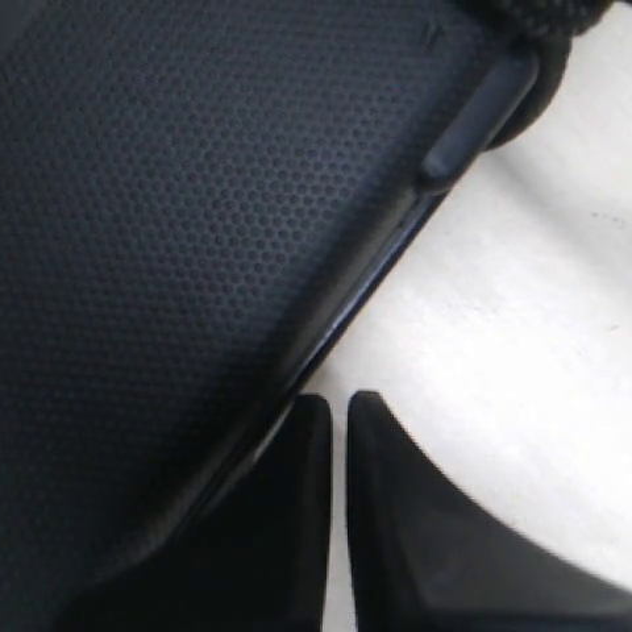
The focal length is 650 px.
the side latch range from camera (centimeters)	10.5
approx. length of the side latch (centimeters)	2.9
